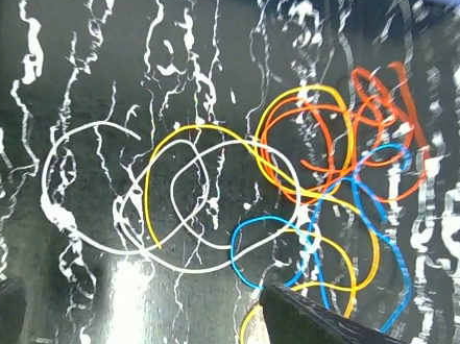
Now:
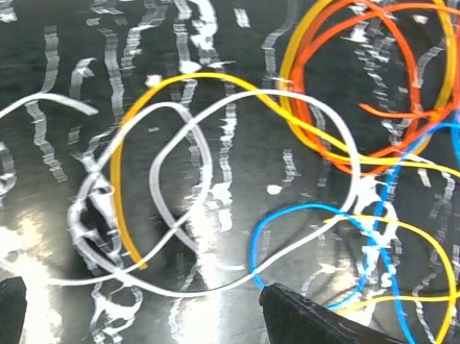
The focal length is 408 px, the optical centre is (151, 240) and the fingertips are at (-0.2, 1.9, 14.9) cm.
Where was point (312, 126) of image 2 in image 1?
[274, 166]
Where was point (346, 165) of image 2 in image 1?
[292, 194]
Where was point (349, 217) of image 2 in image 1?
[293, 228]
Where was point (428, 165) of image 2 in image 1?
[338, 201]
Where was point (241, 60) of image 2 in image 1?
[230, 122]
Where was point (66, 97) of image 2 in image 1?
[122, 126]
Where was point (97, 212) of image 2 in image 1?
[132, 205]
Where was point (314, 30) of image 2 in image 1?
[274, 112]
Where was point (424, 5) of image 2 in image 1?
[335, 108]
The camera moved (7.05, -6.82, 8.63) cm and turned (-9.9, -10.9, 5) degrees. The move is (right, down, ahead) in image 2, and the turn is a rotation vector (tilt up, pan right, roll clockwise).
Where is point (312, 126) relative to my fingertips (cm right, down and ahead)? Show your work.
Same point in image 1: (274, 166)
Lens distortion: small
With the camera's turn undone = (274, 166) rotated by (9.9, 10.9, -5) degrees = (363, 65)
Shift in y = 65 − 126 = -61 px
Pixels from centre = 65 − 240 = -175 px
Depth = (focal length × move down − pixels from centre × move ahead) / shift = (408 × (-6.82) − (-175) × 8.63) / (-61) = (-2782.56 − (-1510.25)) / (-61) = -1272.31 / (-61) = 20.9 cm
Right of the camera = (x − centre x) × depth / focal length = (312 − 151) × 20.9 / 408 = 8.2 cm
Down from the camera = (y − centre y) × depth / focal length = (126 − 240) × 20.9 / 408 = -5.8 cm
From the fingertips = (right, down, depth) − fingertips = (8.2, -5.8, 20.9) − (-0.2, 1.9, 14.9) = (8.4, -7.7, 6.0) cm
Is that point where the fingertips would close? no
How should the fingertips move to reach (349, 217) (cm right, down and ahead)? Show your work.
Same point in image 1: (293, 228)
Lens distortion: small
With the camera's turn undone = (293, 228) rotated by (9.9, 10.9, -5) degrees = (387, 134)
Shift in y = 134 − 217 = -83 px
Pixels from centre = 134 − 240 = -106 px
Depth = (focal length × move down − pixels from centre × move ahead) / shift = (408 × (-6.82) − (-106) × 8.63) / (-83) = (-2782.56 − (-914.78)) / (-83) = -1867.78 / (-83) = 22.5 cm
Right of the camera = (x − centre x) × depth / focal length = (349 − 151) × 22.5 / 408 = 10.9 cm
Down from the camera = (y − centre y) × depth / focal length = (217 − 240) × 22.5 / 408 = -1.3 cm
From the fingertips = (right, down, depth) − fingertips = (10.9, -1.3, 22.5) − (-0.2, 1.9, 14.9) = (11.1, -3.2, 7.6) cm
Is that point where the fingertips would close? no
